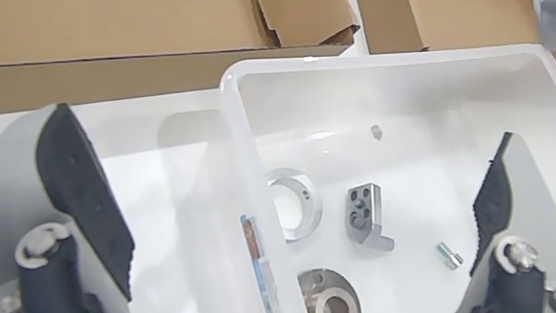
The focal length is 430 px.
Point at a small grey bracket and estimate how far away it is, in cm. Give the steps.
Position in the image: (364, 202)
Endpoints: (357, 186), (373, 249)
Span in pixels = √((373 − 357)² + (249 − 186)²) = 65 px
True span ≈ 4.7 cm
Distance from the camera = focal length × true span ÷ span in pixels = 430 × 4.7 ÷ 65 = 31.1 cm
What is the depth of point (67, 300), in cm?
7.1
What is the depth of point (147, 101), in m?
0.303
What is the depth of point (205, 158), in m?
0.302
